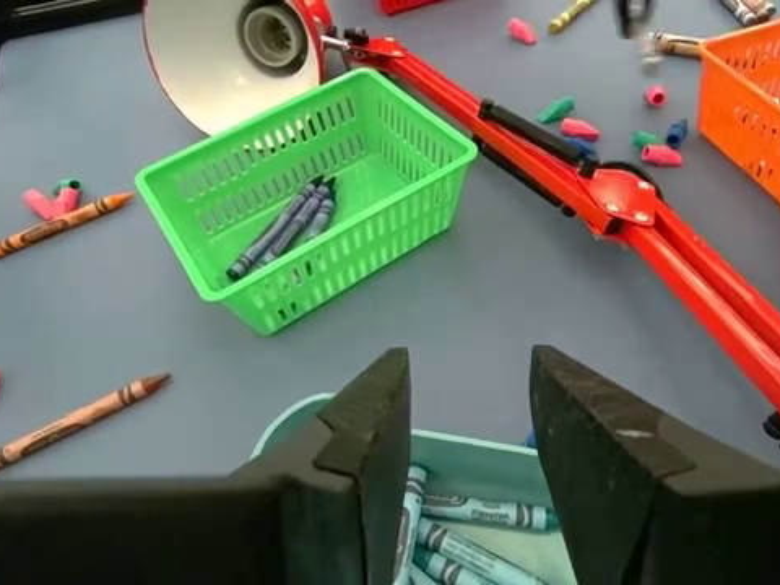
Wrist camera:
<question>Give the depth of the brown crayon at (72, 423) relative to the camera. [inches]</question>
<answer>10.0 inches</answer>
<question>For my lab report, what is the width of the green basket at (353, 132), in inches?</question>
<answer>6.0 inches</answer>
